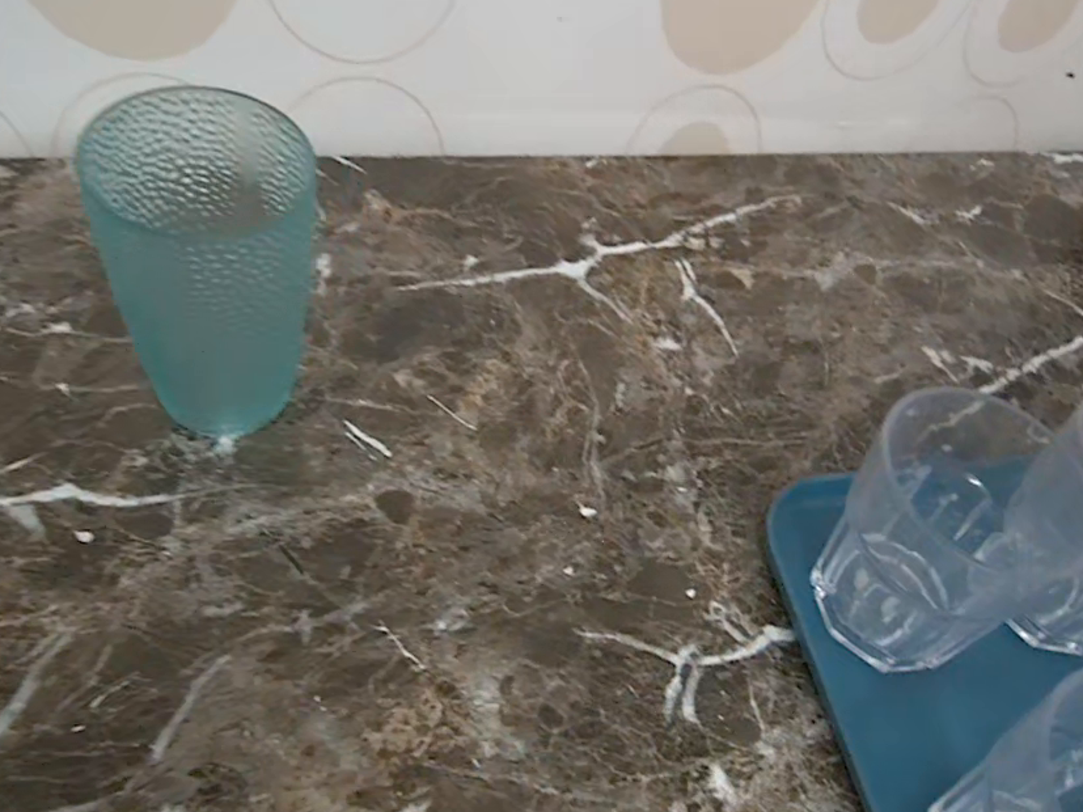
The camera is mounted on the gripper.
**Question:** The frosted tumbler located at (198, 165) is the destination. Which way should the blue tray located at (913, 727) be pushed: left or right?
A) left
B) right
**Answer:** A) left

**Question:** Hey, quick question: would the frosted tumbler be too wide for the gripper if the fingers open to 10 centimetres?
A) No
B) Yes
**Answer:** A) No

**Question:** Down or up in the picture: which way must the frosted tumbler go to end up at the blue tray located at (913, 727)?
A) down
B) up
**Answer:** A) down

